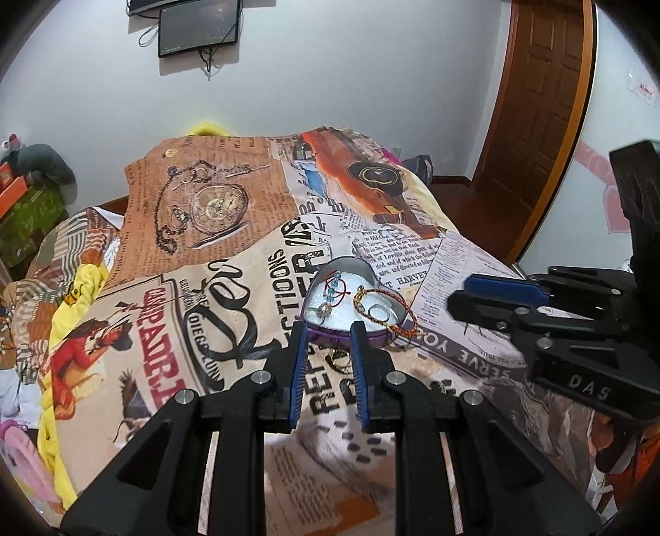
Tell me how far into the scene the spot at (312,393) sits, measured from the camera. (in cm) Roughly 18.6 cm.
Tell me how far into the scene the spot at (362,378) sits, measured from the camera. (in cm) Roughly 8.2 cm.
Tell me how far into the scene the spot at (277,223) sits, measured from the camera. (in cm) Roughly 45.6 cm.
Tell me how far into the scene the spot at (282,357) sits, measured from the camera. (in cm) Roughly 9.2 cm.
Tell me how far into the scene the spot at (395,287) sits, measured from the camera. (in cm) Roughly 28.9 cm.
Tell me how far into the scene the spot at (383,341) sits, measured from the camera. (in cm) Roughly 22.9 cm.
